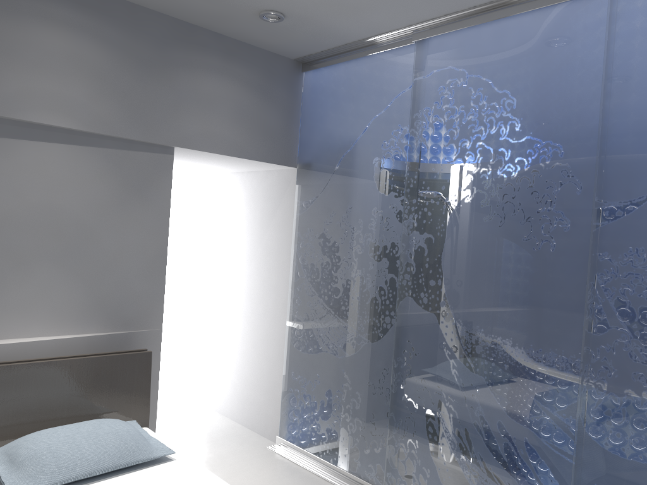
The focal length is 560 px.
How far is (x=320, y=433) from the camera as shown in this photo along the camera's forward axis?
145 inches

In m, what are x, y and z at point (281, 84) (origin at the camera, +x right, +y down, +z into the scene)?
(-0.29, -1.09, 3.87)

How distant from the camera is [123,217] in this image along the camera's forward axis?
3189mm

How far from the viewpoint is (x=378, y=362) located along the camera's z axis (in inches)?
132

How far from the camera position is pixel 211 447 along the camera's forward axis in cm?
392

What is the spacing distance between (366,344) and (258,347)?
1168mm

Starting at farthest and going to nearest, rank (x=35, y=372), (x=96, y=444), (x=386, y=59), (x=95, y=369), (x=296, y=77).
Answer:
(x=296, y=77) > (x=386, y=59) > (x=95, y=369) > (x=35, y=372) > (x=96, y=444)

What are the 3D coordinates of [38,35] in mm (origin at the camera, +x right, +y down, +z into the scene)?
(-1418, -1034, 2791)

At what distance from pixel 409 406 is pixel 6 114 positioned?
2565 millimetres

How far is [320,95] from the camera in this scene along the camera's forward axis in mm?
3835

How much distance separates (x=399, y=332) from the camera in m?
3.20

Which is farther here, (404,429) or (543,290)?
(404,429)

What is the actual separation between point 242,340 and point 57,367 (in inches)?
70.7

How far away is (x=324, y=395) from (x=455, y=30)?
2347 mm

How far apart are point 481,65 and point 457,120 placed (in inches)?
11.6

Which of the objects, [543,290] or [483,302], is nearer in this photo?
[543,290]

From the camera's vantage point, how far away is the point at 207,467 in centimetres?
359

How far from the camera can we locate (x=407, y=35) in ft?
10.7

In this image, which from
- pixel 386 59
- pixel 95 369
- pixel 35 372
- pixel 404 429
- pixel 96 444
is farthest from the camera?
pixel 386 59

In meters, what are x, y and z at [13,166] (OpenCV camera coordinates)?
(-1.55, -0.38, 2.80)

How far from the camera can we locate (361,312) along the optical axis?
11.4 feet

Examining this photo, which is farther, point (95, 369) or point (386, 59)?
point (386, 59)

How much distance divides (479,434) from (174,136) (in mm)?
2367
